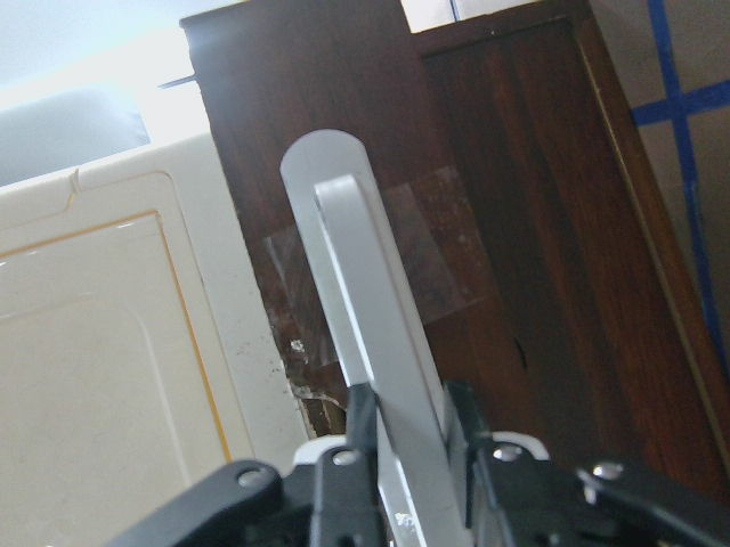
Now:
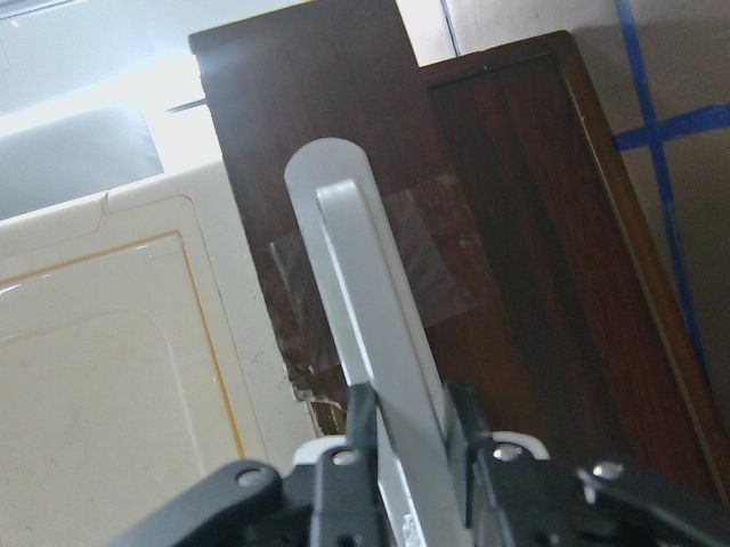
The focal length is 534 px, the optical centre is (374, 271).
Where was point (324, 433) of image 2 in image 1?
[316, 430]
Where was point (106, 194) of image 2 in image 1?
[76, 170]
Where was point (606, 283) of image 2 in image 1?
[619, 269]
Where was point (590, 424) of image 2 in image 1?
[600, 420]
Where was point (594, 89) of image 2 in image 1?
[611, 58]
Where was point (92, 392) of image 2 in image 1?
[64, 386]
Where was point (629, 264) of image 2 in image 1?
[644, 249]
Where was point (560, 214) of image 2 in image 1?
[572, 195]
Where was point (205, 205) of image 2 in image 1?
[186, 183]
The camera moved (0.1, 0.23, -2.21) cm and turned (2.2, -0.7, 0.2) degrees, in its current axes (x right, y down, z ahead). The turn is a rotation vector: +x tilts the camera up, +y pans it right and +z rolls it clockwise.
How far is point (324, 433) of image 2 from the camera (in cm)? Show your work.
Same point in image 1: (316, 430)
Lens distortion: small
Without the rotation = (316, 430) rotated by (-2.2, 0.7, -0.2) degrees = (323, 453)
Disparity in y = 453 - 433 = 20 px
Pixels from centre = 453 - 271 = 182 px
Depth = (focal length × move down - pixels from centre × move ahead) / disparity = (534 × 0.23 - 182 × (-2.21)) / 20 = (122.82 - (-402.22)) / 20 = 525.04 / 20 = 26.3 cm
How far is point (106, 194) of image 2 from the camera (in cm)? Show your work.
Same point in image 1: (76, 170)
Lens distortion: small
Without the rotation = (76, 170) rotated by (-2.2, 0.7, -0.2) degrees = (86, 193)
Disparity in x = 86 - 106 = -20 px
Pixels from centre = 86 - 374 = -288 px
Depth = (focal length × move right - pixels from centre × move ahead) / disparity = (534 × 0.1 - (-288) × (-2.21)) / (-20) = (53.4 - 636.48) / (-20) = -583.08 / (-20) = 29.2 cm
